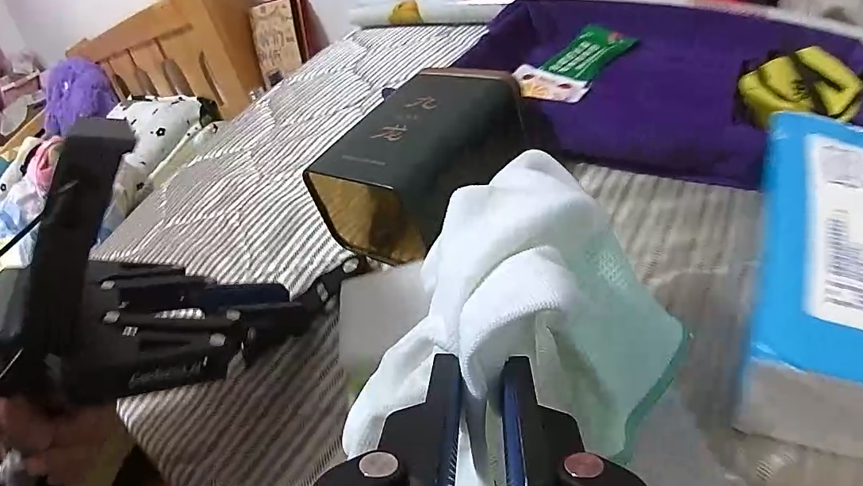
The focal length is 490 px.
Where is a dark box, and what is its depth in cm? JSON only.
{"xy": [451, 125], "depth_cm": 25.6}
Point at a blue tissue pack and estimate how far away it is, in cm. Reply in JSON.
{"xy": [852, 358], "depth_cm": 12.2}
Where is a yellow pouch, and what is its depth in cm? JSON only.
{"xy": [808, 79], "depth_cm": 27.9}
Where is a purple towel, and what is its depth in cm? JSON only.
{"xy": [689, 86], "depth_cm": 34.6}
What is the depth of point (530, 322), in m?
0.12
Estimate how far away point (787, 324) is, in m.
0.14
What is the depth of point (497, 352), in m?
0.11
